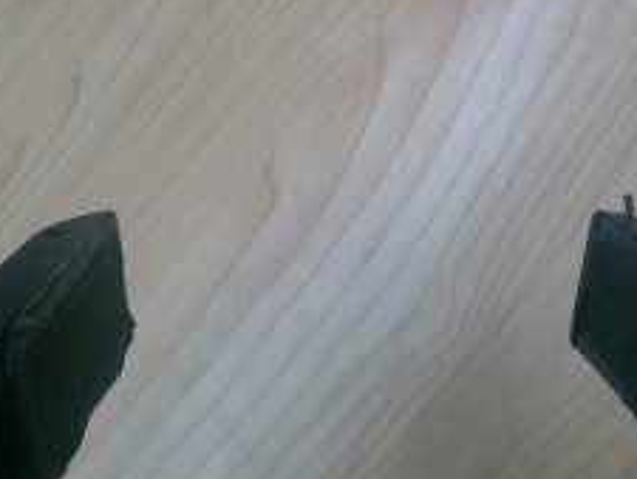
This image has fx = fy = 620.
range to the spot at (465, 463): 5.5 inches
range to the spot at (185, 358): 6.9 inches
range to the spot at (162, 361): 7.0 inches
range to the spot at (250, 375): 6.6 inches
